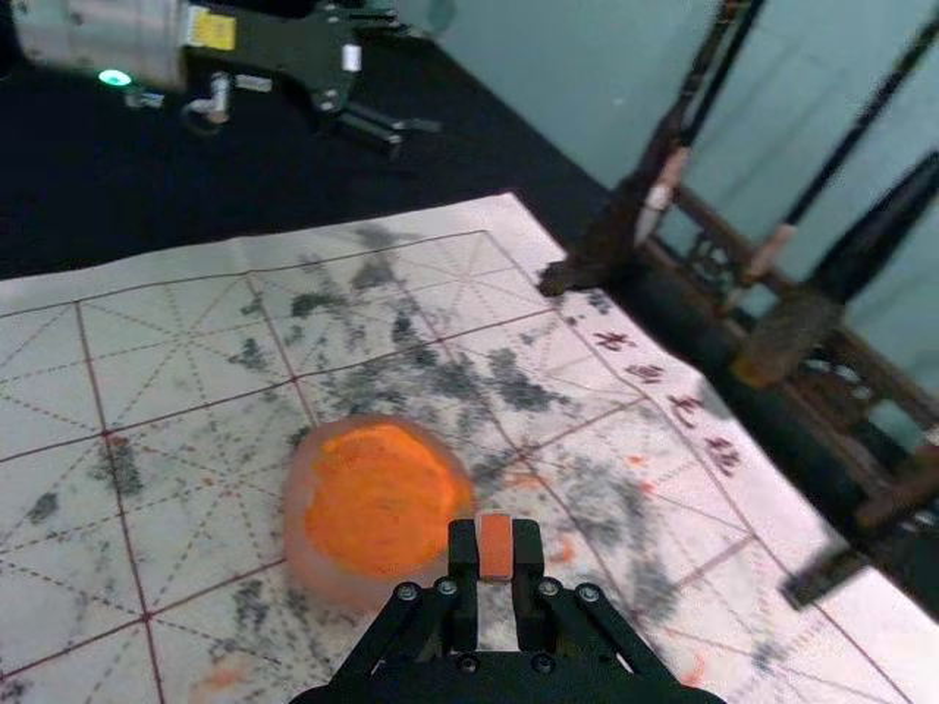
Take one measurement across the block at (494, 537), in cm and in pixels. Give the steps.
Real span ≈ 1.7 cm
Edge pixels: (494, 512), (494, 581)
Span in pixels = 581 − 512 = 69 px
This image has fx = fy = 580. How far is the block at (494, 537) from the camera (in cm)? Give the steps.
Depth = focal length × real span / span in pixels = 580 × 1.7 / 69 = 14.3 cm
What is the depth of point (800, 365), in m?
0.32
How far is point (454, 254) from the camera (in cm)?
44.8
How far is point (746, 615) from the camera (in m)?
0.29
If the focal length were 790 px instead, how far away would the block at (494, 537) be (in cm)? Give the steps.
Depth = focal length × real span / span in pixels = 790 × 1.7 / 69 = 19.5 cm
